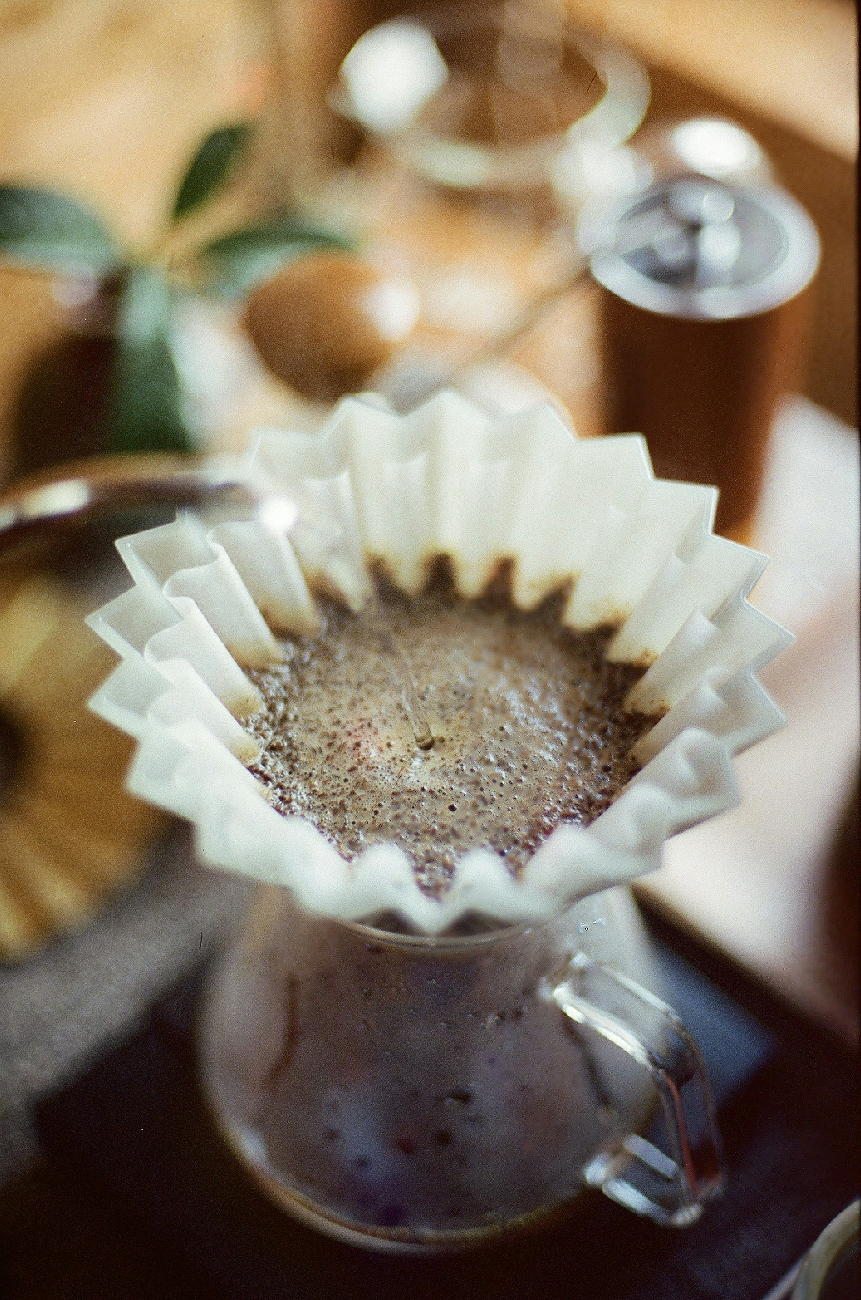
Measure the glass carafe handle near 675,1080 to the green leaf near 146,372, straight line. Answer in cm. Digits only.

26.8

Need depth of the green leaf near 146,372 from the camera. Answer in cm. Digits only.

48.6

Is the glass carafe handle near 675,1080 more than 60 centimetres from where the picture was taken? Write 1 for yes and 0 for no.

0

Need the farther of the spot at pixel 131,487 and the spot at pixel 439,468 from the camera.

spot at pixel 131,487

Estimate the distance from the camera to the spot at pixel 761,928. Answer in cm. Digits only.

40.7

